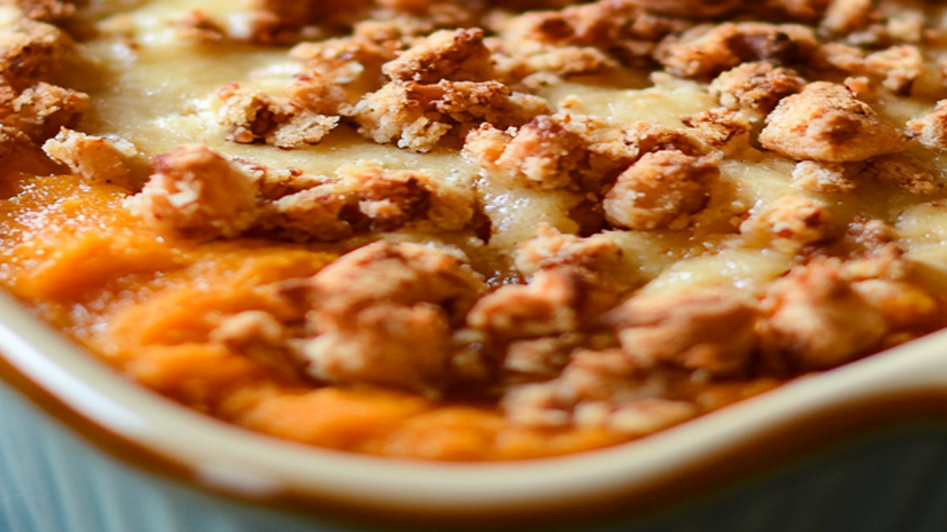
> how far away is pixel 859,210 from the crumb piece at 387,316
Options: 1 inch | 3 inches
3 inches
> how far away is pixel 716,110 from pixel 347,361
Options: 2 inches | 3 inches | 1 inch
3 inches
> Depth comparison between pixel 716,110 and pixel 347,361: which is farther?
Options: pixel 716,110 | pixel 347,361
pixel 716,110
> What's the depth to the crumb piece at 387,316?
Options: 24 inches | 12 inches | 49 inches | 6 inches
12 inches
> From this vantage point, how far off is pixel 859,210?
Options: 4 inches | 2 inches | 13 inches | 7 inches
13 inches
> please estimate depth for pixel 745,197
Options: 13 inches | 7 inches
13 inches
